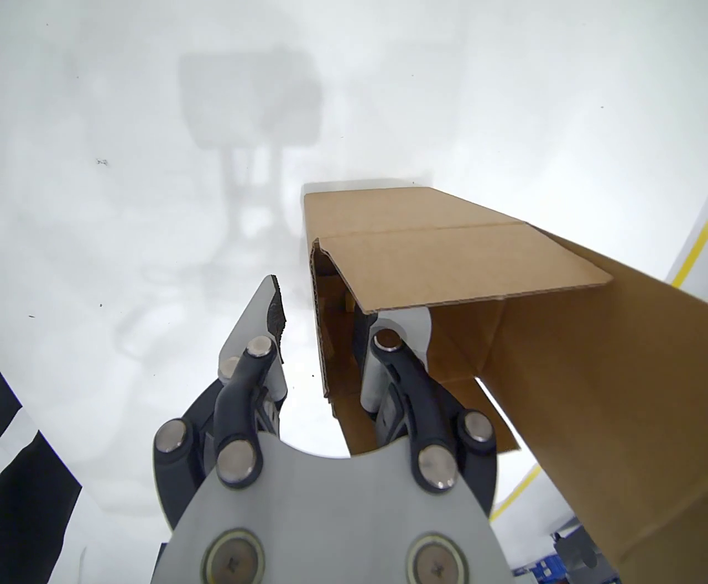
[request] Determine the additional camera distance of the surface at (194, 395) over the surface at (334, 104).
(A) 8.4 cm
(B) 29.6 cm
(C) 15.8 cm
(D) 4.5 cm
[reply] (A) 8.4 cm
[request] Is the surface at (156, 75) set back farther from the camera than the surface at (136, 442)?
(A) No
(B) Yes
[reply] (A) No
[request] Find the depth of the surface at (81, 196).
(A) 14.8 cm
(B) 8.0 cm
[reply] (A) 14.8 cm
